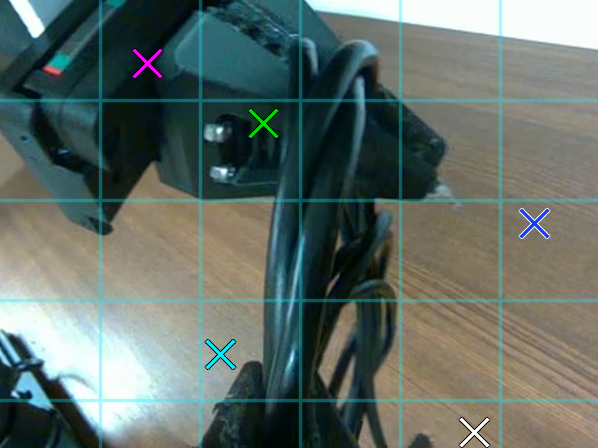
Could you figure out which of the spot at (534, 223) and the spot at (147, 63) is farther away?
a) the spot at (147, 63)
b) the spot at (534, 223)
b
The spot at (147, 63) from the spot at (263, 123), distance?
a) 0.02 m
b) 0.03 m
b
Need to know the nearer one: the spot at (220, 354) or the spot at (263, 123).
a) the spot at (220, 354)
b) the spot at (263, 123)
b
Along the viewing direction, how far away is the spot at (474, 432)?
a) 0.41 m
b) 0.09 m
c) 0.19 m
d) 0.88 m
a
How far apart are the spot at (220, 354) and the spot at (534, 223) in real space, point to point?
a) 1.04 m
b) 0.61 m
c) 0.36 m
c
